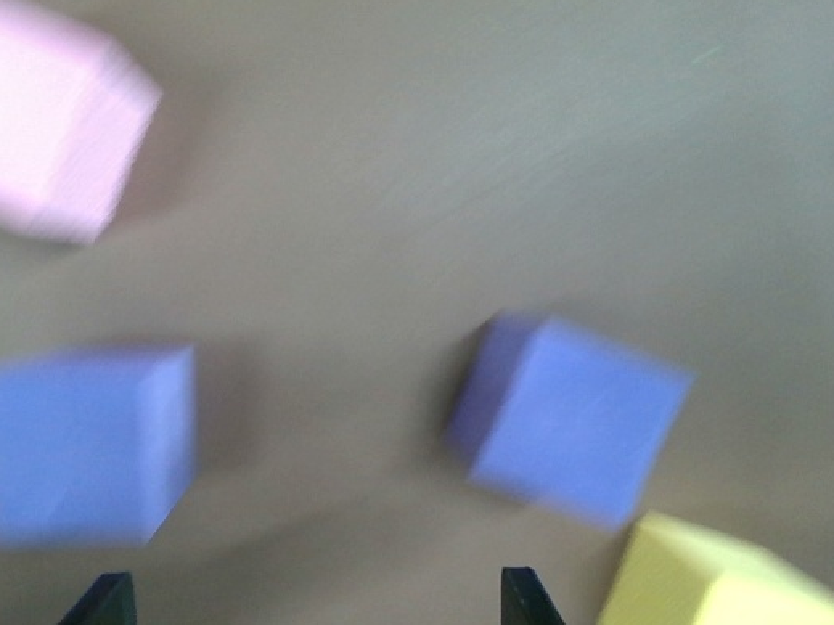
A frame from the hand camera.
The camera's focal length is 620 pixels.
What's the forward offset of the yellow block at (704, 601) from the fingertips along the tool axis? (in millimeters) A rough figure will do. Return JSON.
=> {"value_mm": 72}
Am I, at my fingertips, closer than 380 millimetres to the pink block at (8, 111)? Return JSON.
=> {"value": true}
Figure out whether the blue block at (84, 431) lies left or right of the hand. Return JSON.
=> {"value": "left"}
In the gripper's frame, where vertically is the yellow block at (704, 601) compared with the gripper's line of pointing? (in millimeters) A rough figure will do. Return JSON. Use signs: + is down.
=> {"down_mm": 46}
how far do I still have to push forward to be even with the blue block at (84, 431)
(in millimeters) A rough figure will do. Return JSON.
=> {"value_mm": 60}
